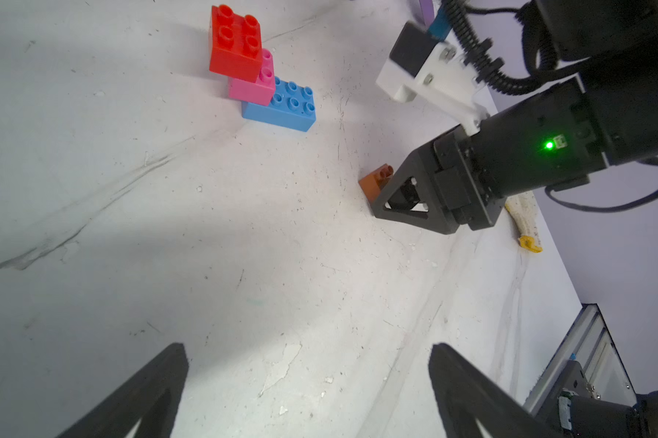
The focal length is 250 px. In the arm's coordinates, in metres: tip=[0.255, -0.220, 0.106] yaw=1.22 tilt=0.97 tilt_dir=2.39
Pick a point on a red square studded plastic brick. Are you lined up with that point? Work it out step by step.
Red square studded plastic brick: at (235, 32)
Where the gripper would land if lowered vertically: (246, 344)
Error right in the picture ≈ -0.044 m
Error up in the picture ≈ 0.175 m
Picture right, in the arm's axes = (cos(yaw), sin(yaw)) = (cos(1.22), sin(1.22)) = (0.344, 0.939)
Picture up, in the arm's axes = (-sin(yaw), cos(yaw)) = (-0.939, 0.344)
Move = error right × picture right + error up × picture up = -0.044 × (0.344, 0.939) + 0.175 × (-0.939, 0.344) = (-0.179, 0.019) m
New position = tip + move = (0.255, -0.220) + (-0.179, 0.019) = (0.076, -0.201) m
Length of the move = √((-0.179)² + 0.019²) = 0.180 m
Lined up (within 0.02 m)? 0.180 ≥ 0.02, so no
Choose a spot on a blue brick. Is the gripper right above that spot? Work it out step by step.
Blue brick: at (289, 112)
Where the gripper would land if lowered vertically: (246, 344)
Error right in the picture ≈ 0.013 m
Error up in the picture ≈ 0.171 m
Picture right, in the arm's axes = (cos(yaw), sin(yaw)) = (cos(1.22), sin(1.22)) = (0.344, 0.939)
Picture up, in the arm's axes = (-sin(yaw), cos(yaw)) = (-0.939, 0.344)
Move = error right × picture right + error up × picture up = 0.013 × (0.344, 0.939) + 0.171 × (-0.939, 0.344) = (-0.156, 0.071) m
New position = tip + move = (0.255, -0.220) + (-0.156, 0.071) = (0.099, -0.149) m
Length of the move = √((-0.156)² + 0.071²) = 0.171 m
Lined up (within 0.02 m)? 0.171 ≥ 0.02, so no
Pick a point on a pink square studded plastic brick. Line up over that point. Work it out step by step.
Pink square studded plastic brick: at (257, 92)
Where the gripper would land if lowered vertically: (246, 344)
Error right in the picture ≈ -0.019 m (as if seen from straight overhead; perspective puts the point's pixel right of the landing spot)
Error up in the picture ≈ 0.163 m
Picture right, in the arm's axes = (cos(yaw), sin(yaw)) = (cos(1.22), sin(1.22)) = (0.344, 0.939)
Picture up, in the arm's axes = (-sin(yaw), cos(yaw)) = (-0.939, 0.344)
Move = error right × picture right + error up × picture up = -0.019 × (0.344, 0.939) + 0.163 × (-0.939, 0.344) = (-0.160, 0.038) m
New position = tip + move = (0.255, -0.220) + (-0.160, 0.038) = (0.095, -0.182) m
Length of the move = √((-0.160)² + 0.038²) = 0.164 m
Already lined up (within 0.02 m)? 0.164 ≥ 0.02, so no
